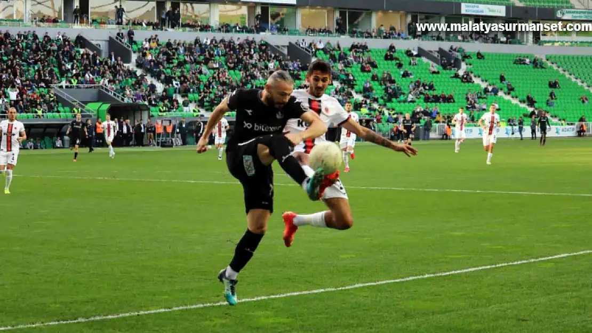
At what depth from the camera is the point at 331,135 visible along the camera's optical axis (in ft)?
154

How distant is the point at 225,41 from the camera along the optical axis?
67.2m

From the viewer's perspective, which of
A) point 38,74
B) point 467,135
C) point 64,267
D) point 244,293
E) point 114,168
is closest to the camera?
point 244,293

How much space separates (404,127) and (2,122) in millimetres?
34075

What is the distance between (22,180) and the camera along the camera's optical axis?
26.5m

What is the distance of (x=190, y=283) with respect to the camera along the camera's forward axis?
9.44 m

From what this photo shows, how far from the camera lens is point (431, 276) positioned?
9734mm

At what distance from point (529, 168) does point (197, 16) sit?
46102 millimetres

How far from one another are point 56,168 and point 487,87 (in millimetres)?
48849

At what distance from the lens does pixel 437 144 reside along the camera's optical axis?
56531mm

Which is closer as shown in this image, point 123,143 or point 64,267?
point 64,267

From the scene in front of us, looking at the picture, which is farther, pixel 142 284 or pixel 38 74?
pixel 38 74

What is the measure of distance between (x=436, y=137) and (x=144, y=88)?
21567mm

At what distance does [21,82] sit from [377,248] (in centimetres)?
4306

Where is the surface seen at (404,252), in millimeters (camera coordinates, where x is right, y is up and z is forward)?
(1383, -1106, 11609)

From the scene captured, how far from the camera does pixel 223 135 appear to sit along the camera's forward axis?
41.3 meters

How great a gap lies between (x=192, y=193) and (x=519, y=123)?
49.1 metres

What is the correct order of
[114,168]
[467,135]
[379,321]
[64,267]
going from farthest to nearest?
[467,135] > [114,168] > [64,267] > [379,321]

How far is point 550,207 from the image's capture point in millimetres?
17453

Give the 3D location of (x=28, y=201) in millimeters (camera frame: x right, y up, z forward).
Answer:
(-5853, -770, 19844)

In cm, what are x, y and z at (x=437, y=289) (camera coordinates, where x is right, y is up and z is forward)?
(139, -121, 892)

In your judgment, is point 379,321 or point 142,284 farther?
point 142,284

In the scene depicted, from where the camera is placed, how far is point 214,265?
10.8 meters
